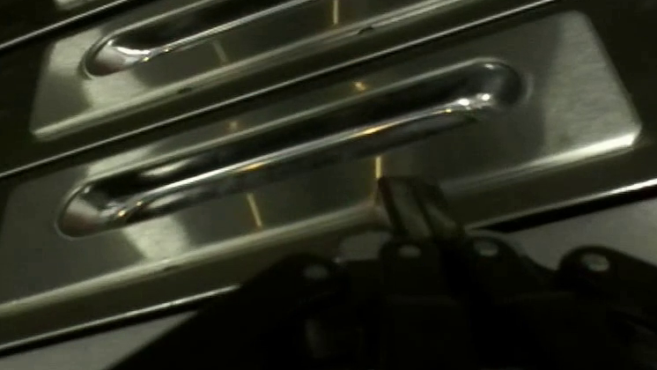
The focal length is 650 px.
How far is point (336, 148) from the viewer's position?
21.0 cm

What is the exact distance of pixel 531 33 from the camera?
0.203m

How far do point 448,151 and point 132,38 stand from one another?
15.9 cm

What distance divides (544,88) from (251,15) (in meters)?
0.121

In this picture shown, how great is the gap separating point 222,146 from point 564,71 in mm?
112

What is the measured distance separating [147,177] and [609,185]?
0.491ft

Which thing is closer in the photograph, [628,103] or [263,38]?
[628,103]

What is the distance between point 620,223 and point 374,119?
83mm

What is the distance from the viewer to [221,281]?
0.190 meters

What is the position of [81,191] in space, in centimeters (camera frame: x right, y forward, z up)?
(-8.8, 23.1, -0.2)

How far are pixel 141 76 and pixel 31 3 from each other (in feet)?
0.326

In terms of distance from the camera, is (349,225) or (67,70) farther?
(67,70)

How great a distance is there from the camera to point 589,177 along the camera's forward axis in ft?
0.557

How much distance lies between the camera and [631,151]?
0.559 ft

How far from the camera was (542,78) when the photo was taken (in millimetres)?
191

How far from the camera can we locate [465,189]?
0.587 ft

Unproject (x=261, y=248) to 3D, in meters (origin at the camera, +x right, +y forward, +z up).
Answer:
(-0.020, 0.191, -0.019)

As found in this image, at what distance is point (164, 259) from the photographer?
19.9 cm

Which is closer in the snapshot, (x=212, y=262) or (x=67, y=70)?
(x=212, y=262)

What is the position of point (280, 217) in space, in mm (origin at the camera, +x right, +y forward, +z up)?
(-14, 194, -10)

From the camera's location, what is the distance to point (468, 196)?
0.583 feet
